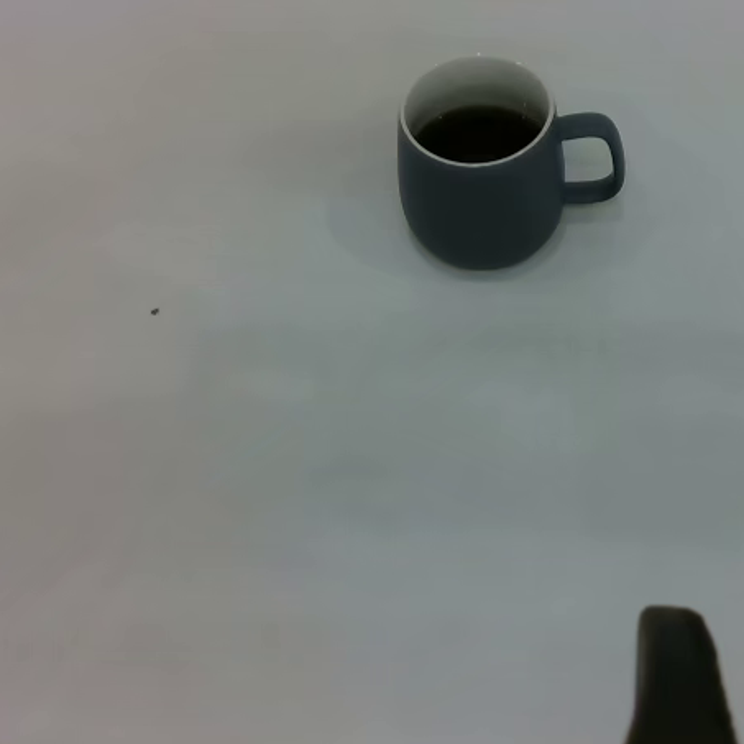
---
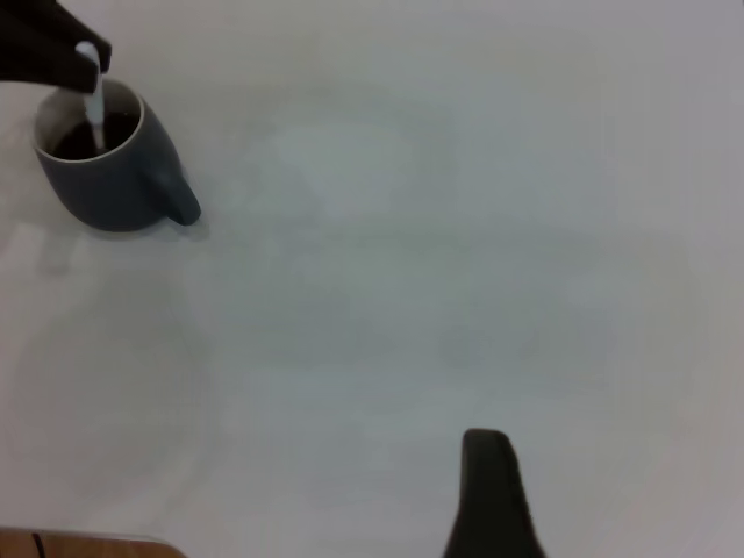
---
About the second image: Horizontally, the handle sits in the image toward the left.
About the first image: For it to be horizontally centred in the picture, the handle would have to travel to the left.
